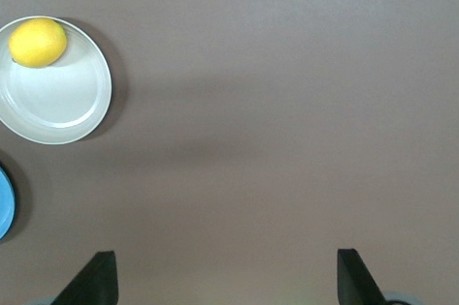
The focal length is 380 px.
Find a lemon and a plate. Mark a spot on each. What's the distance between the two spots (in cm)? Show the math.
Lemon: pixel (38, 42), depth ≈ 52.2 cm
Plate: pixel (52, 105), depth ≈ 59.5 cm
Difference across the image ≈ 8.8 cm
Depth difference = 59.5 - 52.2 = 7.3 cm
Straight-line distance = √(difference across the image² + depth difference²) = √(8.8² + 7.3²) = 11.4 cm
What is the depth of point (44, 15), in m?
0.572
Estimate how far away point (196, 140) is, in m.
0.621
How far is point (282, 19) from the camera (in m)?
0.574
